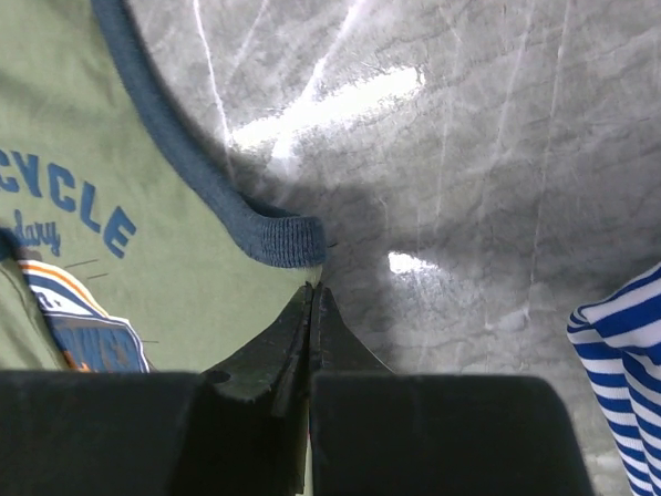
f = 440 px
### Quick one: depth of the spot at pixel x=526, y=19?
12.0 cm

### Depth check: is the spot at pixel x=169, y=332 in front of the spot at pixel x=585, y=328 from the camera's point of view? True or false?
false

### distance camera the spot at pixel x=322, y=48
14.7 cm

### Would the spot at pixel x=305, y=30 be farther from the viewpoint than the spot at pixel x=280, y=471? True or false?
true

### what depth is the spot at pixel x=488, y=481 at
2.9 cm

